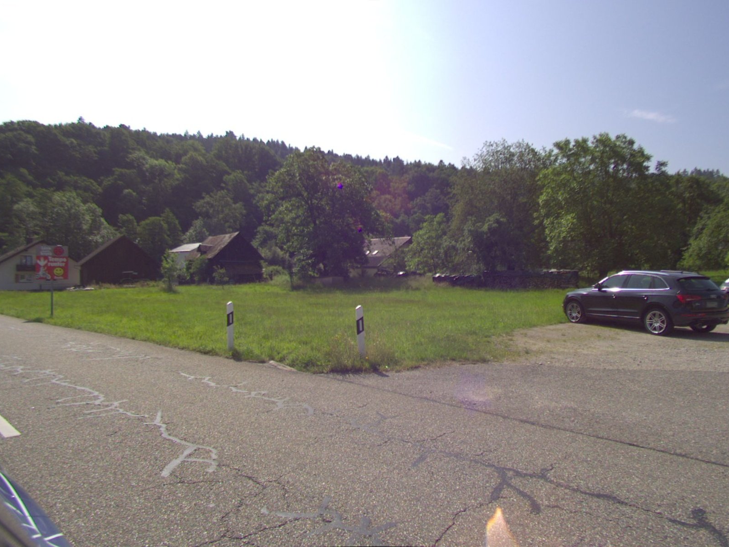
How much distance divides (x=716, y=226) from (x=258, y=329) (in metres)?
43.6

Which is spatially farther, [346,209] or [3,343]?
[346,209]

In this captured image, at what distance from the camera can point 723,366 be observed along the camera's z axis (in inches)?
282

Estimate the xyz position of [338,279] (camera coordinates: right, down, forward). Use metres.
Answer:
(-2.81, 0.67, 50.23)

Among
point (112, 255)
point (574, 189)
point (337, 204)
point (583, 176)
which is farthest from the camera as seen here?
point (112, 255)

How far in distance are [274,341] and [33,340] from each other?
6122 mm

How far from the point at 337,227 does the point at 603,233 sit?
109 ft

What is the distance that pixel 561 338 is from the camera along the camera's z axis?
36.5 feet

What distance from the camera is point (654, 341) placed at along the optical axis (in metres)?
10.6

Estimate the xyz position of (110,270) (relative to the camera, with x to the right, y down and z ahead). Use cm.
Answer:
(-3502, -40, 6358)

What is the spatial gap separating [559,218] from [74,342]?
4235 cm

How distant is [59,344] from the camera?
11.0 meters

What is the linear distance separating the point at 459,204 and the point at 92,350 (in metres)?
40.0

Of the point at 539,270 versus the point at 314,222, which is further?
the point at 314,222

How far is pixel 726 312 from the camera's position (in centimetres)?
1092

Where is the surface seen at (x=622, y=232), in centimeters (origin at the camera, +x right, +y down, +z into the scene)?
(2251, -348, 3904)

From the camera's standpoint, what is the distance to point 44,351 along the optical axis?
9872 millimetres

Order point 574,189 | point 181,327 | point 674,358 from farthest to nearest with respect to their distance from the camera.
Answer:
point 574,189
point 181,327
point 674,358

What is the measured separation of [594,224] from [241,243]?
44586 mm

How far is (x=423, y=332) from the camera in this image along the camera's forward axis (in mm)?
11643

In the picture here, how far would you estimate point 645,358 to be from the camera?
326 inches

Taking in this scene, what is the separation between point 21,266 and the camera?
70.0 meters

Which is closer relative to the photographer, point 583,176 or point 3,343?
point 3,343
